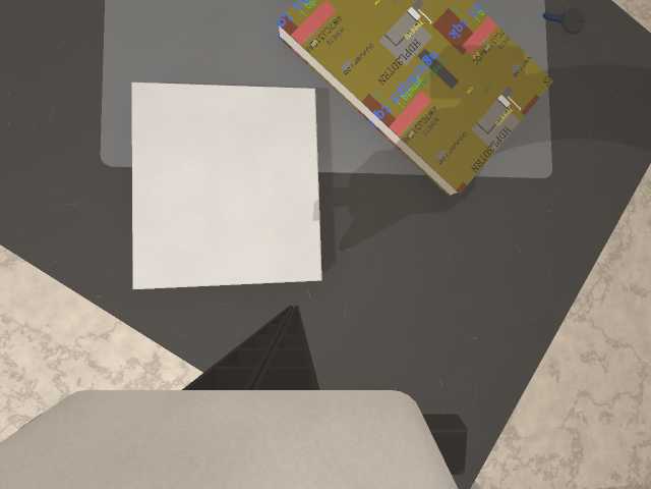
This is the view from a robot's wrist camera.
<question>Estimate depth: the point at (560, 245).</question>
<answer>about 26.6cm</answer>
<question>Determine whether the book at (421, 75) is positioned at a distance of less than 9.8cm from the camera. Yes or no?</question>
<answer>no</answer>
<question>Let me know the depth of the point at (518, 385).</question>
<answer>about 25.4cm</answer>
<question>How much distance separates the camera from the box at (224, 185)?</question>
<answer>about 20.7cm</answer>
<question>How much distance lies between the book at (421, 75) and the box at (224, 185), point to point?</question>
<answer>about 22.2cm</answer>
<question>How far off is the point at (463, 262) from whoever took this picture?</question>
<answer>about 25.3cm</answer>
